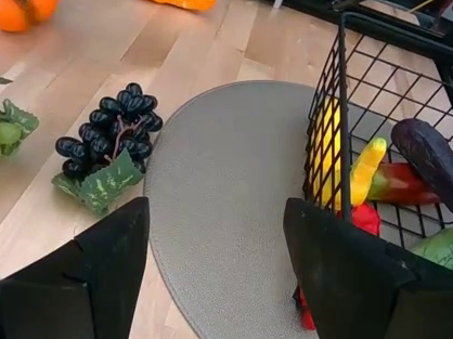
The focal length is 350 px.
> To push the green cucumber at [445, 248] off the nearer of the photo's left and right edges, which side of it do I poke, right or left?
Left
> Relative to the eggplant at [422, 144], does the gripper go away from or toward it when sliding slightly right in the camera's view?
Toward
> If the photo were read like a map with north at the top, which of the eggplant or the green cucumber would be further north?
The eggplant
